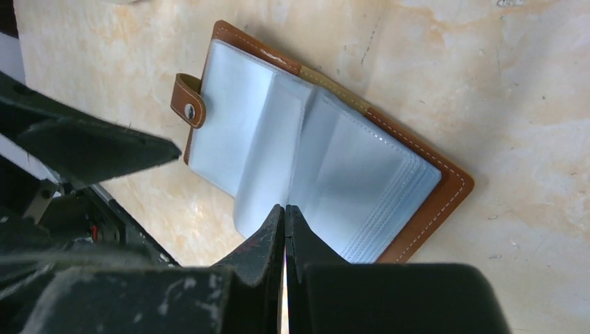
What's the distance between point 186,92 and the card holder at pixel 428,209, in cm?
14.4
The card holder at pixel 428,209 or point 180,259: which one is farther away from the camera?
point 180,259
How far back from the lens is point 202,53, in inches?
8.5
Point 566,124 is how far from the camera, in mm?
105
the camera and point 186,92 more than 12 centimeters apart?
Yes.
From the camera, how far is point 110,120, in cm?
33.4
